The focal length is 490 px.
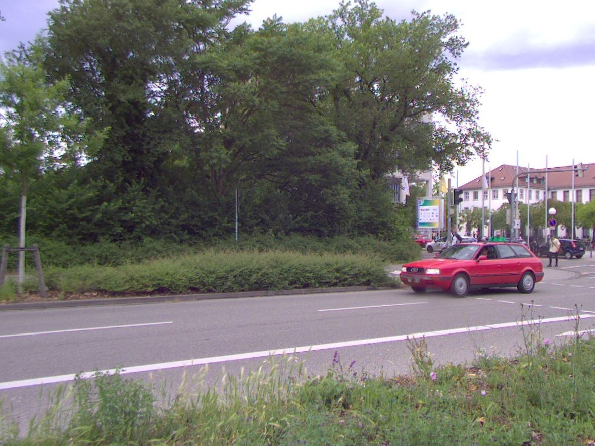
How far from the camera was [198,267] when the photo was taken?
492 inches

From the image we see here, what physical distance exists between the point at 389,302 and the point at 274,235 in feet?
35.7

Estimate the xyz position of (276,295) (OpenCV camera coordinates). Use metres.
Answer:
(-0.52, 1.72, 12.19)

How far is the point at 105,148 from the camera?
59.0 ft

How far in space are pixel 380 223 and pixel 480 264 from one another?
11.9 metres

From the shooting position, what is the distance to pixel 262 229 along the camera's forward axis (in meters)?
21.9

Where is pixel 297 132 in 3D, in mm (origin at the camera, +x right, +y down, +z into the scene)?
(-1, -4473, 25433)

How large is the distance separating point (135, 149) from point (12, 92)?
9983mm

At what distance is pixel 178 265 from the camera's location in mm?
12275

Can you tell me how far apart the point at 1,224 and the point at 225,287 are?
922cm

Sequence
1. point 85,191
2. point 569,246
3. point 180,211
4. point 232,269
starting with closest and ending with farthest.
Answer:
point 232,269 → point 85,191 → point 180,211 → point 569,246

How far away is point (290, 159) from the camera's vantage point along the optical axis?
915 inches

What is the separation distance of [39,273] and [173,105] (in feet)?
38.0

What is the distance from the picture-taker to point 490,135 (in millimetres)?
31834

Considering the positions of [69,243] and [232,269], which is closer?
[232,269]

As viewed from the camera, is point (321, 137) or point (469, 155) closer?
point (321, 137)

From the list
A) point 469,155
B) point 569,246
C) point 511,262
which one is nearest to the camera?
point 511,262

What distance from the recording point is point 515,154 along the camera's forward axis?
50.1 meters

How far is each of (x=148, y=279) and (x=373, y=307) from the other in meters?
5.55

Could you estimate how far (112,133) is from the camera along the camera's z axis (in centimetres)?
1837

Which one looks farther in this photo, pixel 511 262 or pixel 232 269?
pixel 511 262

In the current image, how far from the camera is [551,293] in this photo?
1253 centimetres

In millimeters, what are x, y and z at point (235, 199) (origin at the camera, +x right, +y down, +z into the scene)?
(-2549, -933, 20338)
